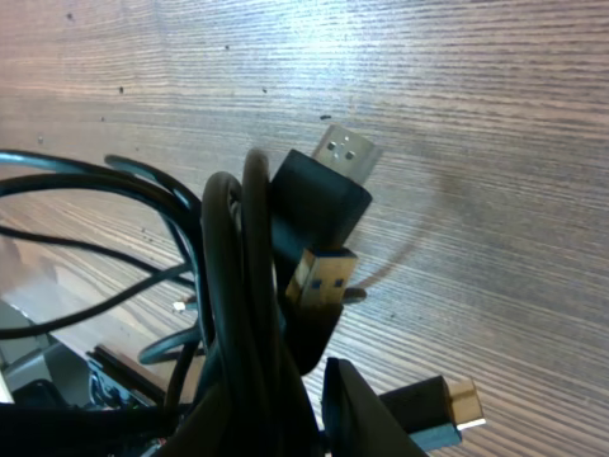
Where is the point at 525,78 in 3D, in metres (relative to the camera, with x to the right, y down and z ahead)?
(0.093, -0.063, 0.173)

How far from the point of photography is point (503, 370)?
8.97 inches

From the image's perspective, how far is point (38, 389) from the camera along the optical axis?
2087 millimetres

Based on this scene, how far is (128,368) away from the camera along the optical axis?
0.545 m

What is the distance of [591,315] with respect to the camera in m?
0.192

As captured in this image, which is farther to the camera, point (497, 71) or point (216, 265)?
point (497, 71)

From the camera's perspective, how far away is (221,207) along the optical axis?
0.087 meters

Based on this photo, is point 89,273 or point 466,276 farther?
point 89,273

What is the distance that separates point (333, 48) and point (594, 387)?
215 millimetres

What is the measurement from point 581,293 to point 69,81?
0.429m

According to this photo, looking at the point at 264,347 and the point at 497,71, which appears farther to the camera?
the point at 497,71

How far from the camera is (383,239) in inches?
9.49

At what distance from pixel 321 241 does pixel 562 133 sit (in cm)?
13.2

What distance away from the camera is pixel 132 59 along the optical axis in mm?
313

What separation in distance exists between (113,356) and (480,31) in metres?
0.582

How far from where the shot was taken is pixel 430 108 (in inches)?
7.84

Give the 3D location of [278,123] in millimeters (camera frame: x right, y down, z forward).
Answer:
(-16, -65, 255)

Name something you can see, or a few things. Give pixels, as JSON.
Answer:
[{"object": "silver-tipped plug", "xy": [347, 150]}, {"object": "gold-tipped plug", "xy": [459, 405]}]
